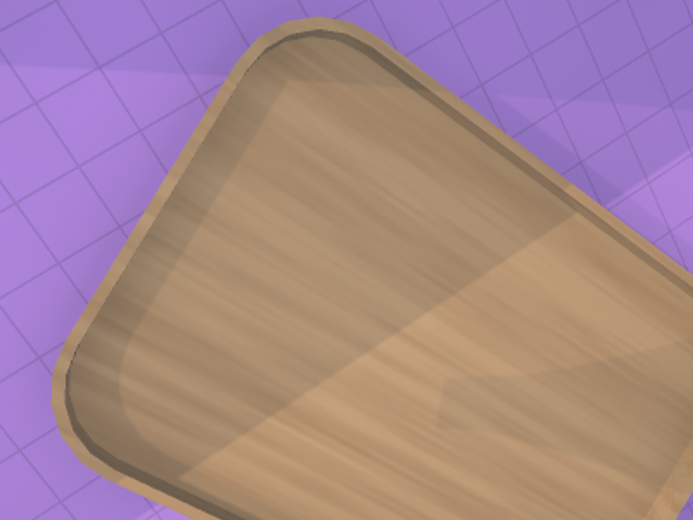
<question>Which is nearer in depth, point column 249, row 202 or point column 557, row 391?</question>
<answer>Point column 249, row 202 is closer to the camera.</answer>
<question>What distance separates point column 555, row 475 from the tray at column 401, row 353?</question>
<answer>6.8 cm or so.</answer>
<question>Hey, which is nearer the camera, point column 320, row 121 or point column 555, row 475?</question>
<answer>Closer: point column 320, row 121</answer>
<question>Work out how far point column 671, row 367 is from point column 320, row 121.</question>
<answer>Approximately 13.9 cm.</answer>
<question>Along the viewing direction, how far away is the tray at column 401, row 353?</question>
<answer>That's 19.3 cm.</answer>
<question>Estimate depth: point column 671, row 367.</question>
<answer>21.7 cm.</answer>
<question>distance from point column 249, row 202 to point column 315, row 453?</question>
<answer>Roughly 7.4 cm.</answer>
